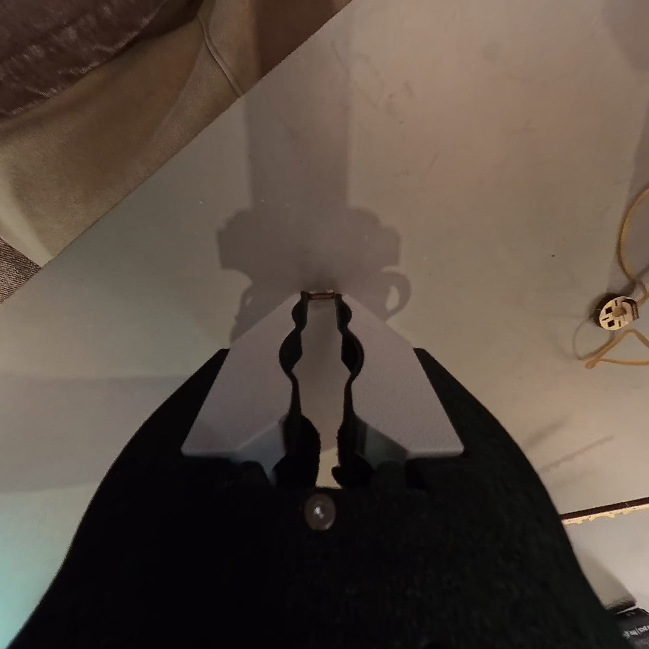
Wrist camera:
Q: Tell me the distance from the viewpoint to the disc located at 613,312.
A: About 16.0 centimetres
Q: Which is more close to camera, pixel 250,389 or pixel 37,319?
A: Pixel 250,389
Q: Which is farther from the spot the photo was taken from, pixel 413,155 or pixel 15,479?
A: Pixel 15,479
